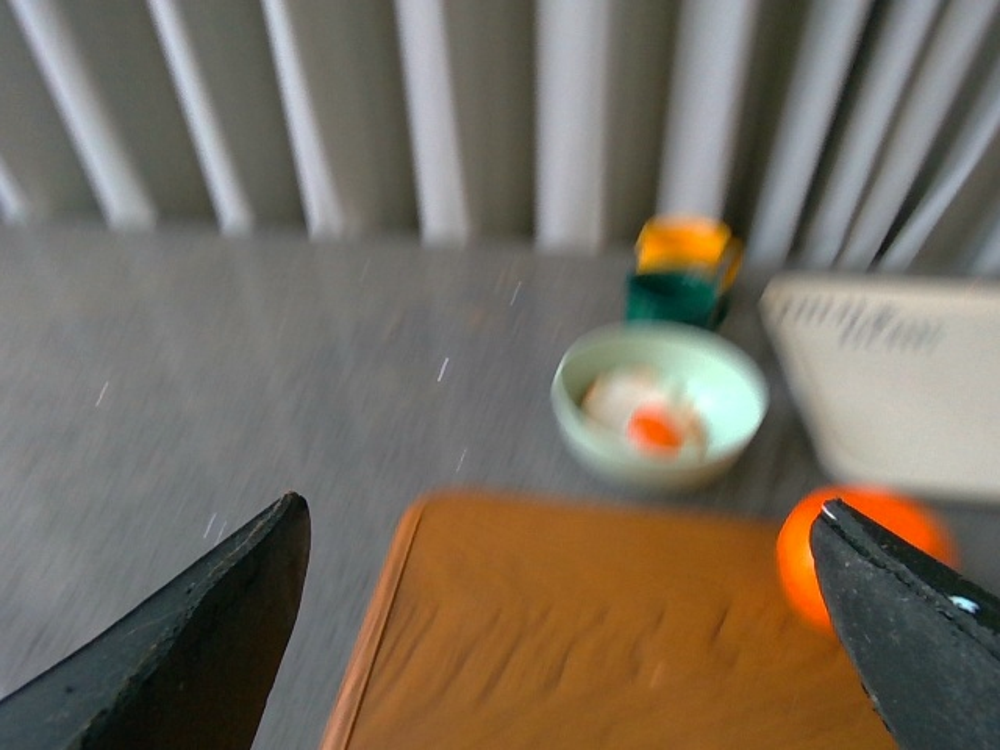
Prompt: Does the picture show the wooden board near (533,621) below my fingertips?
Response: Yes

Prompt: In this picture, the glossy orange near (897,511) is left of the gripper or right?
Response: Right

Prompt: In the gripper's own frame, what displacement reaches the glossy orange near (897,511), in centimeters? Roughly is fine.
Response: Right by 18 centimetres, down by 13 centimetres and forward by 14 centimetres

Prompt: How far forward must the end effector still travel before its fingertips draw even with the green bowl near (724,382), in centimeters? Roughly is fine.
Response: 28 centimetres

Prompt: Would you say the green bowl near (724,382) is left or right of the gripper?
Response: Right

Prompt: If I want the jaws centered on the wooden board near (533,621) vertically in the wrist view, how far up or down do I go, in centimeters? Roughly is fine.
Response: Down by 19 centimetres

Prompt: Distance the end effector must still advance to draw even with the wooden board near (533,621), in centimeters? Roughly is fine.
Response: 13 centimetres

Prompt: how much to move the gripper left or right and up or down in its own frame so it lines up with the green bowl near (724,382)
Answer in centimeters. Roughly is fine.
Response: Right by 14 centimetres and down by 14 centimetres

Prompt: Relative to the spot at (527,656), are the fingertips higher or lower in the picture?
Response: Higher

